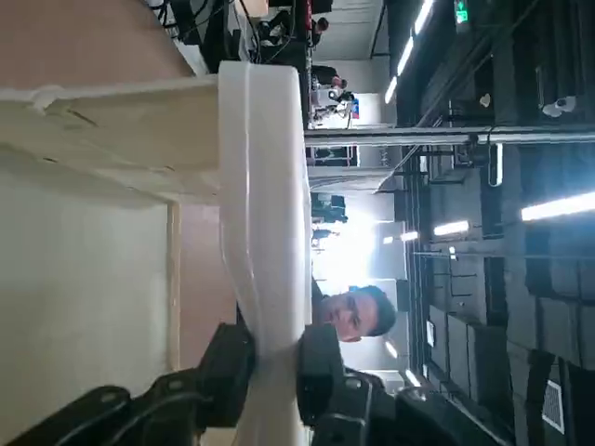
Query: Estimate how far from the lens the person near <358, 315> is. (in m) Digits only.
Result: 1.3
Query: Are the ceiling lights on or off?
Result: on
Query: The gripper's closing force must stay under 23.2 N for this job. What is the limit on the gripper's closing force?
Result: 23.2 N
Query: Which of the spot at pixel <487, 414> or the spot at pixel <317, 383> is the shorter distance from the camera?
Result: spot at pixel <317, 383>
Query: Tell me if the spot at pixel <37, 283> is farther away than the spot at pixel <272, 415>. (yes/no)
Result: yes
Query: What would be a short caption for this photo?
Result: Black gripper at a white piece, seen sideways
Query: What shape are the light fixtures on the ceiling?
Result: long, straight strips
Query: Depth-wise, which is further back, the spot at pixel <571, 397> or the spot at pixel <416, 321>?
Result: spot at pixel <416, 321>
